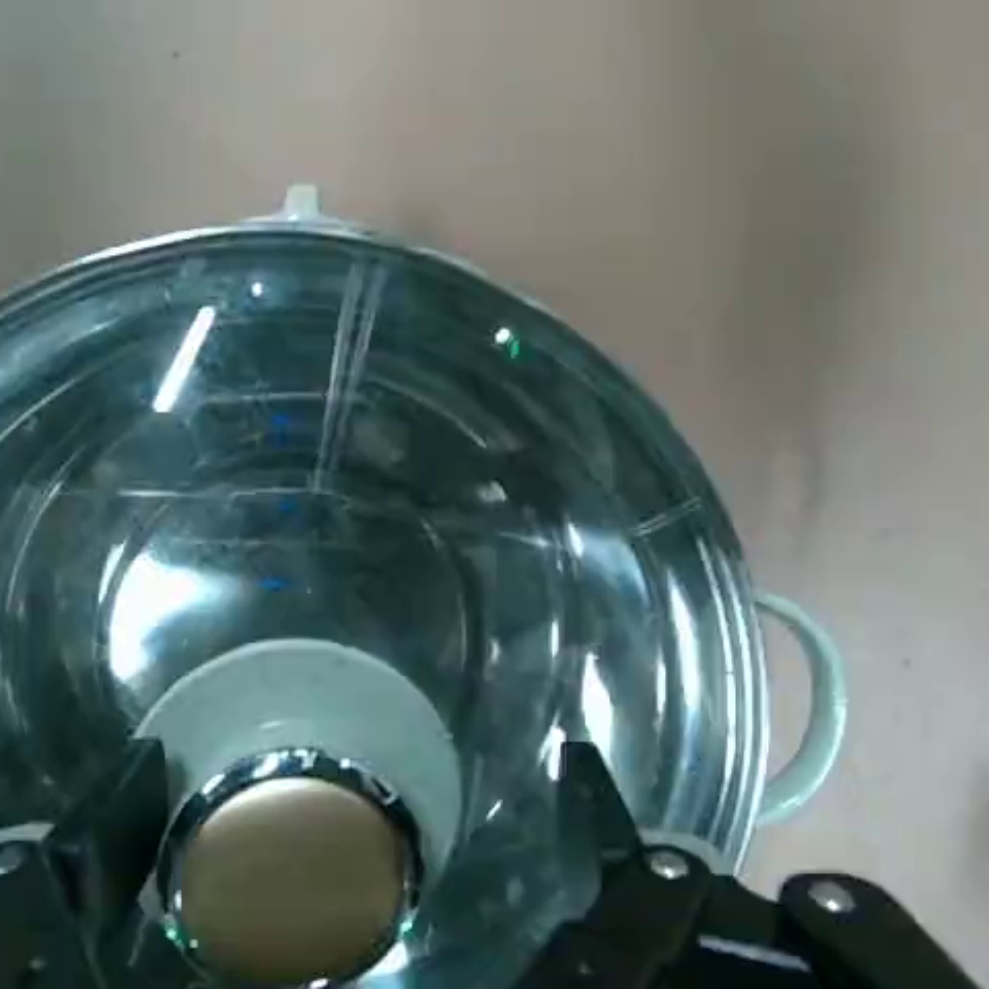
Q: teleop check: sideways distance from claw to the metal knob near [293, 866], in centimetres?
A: left by 1.0 cm
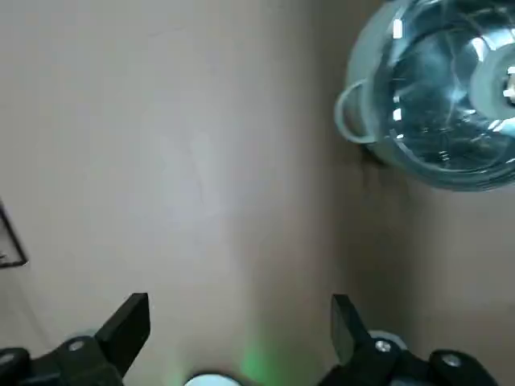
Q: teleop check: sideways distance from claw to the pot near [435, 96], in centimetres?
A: right by 20.6 cm
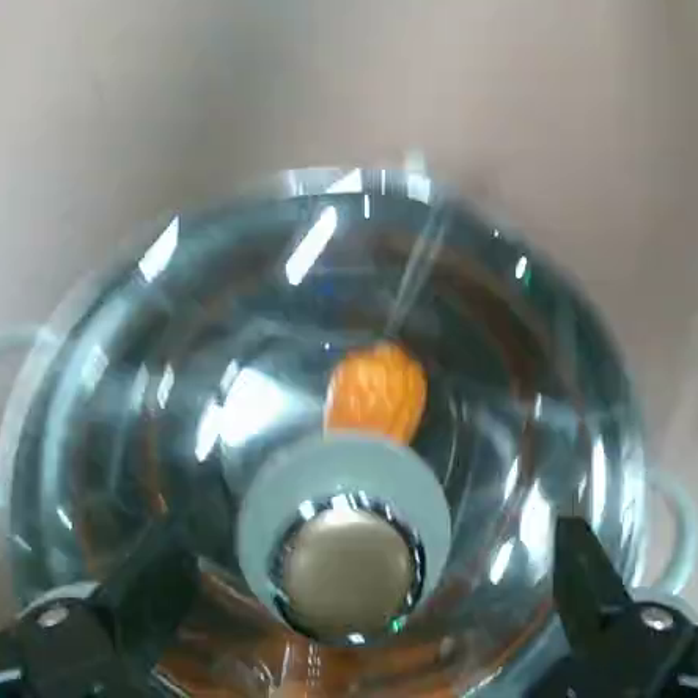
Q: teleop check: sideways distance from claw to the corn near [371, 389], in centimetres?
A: left by 1.2 cm
